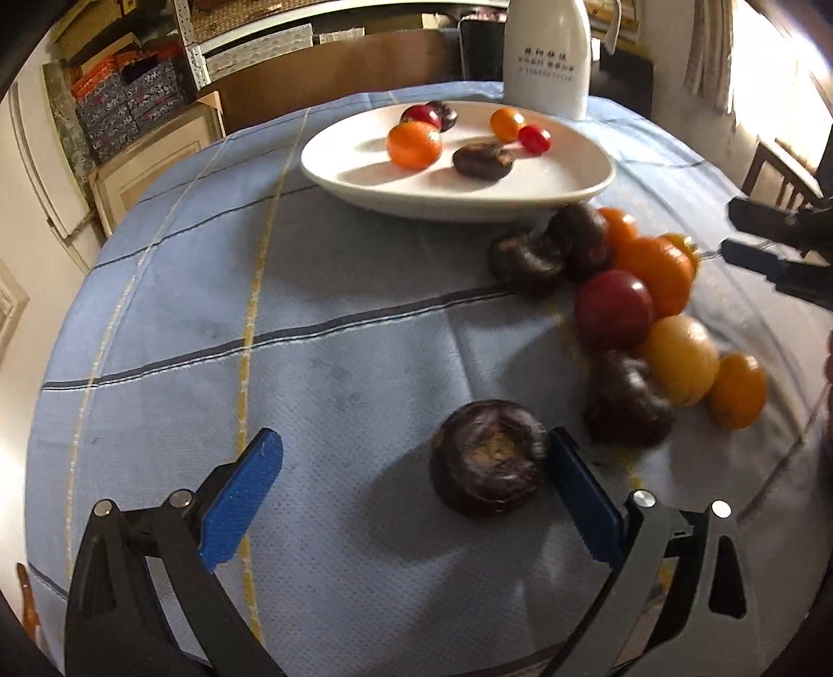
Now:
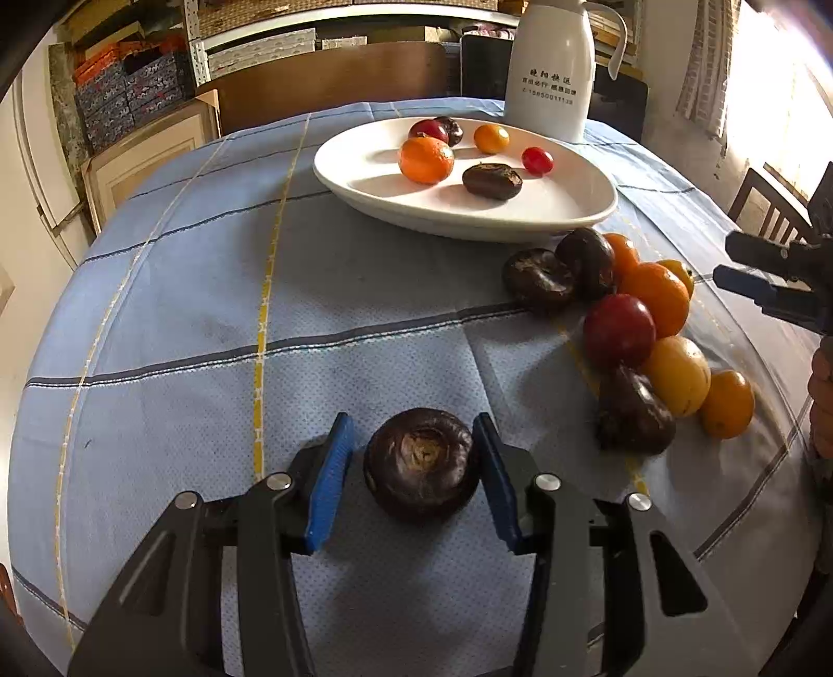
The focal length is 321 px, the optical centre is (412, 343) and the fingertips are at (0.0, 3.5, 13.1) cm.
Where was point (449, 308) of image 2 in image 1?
[434, 293]
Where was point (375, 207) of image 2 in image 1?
[360, 197]
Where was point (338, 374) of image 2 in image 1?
[318, 364]
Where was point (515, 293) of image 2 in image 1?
[500, 275]
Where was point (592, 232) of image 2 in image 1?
[583, 206]
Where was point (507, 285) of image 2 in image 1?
[491, 267]
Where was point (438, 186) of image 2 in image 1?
[427, 171]
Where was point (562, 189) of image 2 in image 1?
[557, 165]
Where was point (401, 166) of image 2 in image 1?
[390, 154]
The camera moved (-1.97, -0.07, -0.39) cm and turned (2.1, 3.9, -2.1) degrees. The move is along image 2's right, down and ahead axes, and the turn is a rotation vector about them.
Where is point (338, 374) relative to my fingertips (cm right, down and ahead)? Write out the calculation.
Same point in image 1: (318, 364)
Lens distortion: small
Without the rotation = (318, 364) rotated by (-2.1, -3.9, 2.1) degrees = (292, 373)
Shift in x = 292 − 338 = -46 px
Pixels from centre = 292 − 412 = -120 px
Depth = (focal length × move right − pixels from centre × move ahead) ÷ shift = (321 × (-1.97) − (-120) × (-0.39)) ÷ (-46) = (-632.37 − 46.8) ÷ (-46) = -679.17 ÷ (-46) = 14.8 cm
Right of the camera = (x − centre x) × depth ÷ focal length = (338 − 412) × 14.8 ÷ 321 = -3.4 cm
Down from the camera = (y − centre y) × depth ÷ focal length = (374 − 343) × 14.8 ÷ 321 = 1.4 cm
Offset = (right, down, depth) − fingertips = (-3.4, 1.4, 14.8) − (0.0, 3.5, 13.1) = (-3.4, -2.1, 1.7) cm
If I closed now, would that point be between the fingertips? no
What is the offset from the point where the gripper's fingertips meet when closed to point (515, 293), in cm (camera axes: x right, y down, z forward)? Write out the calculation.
Same point in image 1: (500, 275)
Lens distortion: small
Without the rotation = (500, 275) rotated by (-2.1, -3.9, 2.1) degrees = (479, 291)
Shift in x = 479 − 515 = -36 px
Pixels from centre = 479 − 412 = 67 px
Depth = (focal length × move right − pixels from centre × move ahead) ÷ shift = (321 × (-1.97) − 67 × (-0.39)) ÷ (-36) = (-632.37 − (-26.13)) ÷ (-36) = -606.24 ÷ (-36) = 16.8 cm
Right of the camera ≈ 5.7 cm
Down from the camera ≈ -2.7 cm
Offset = (right, down, depth) − fingertips = (5.7, -2.7, 16.8) − (0.0, 3.5, 13.1) = (5.7, -6.2, 3.7) cm
If I closed now, would that point be between the fingertips? no
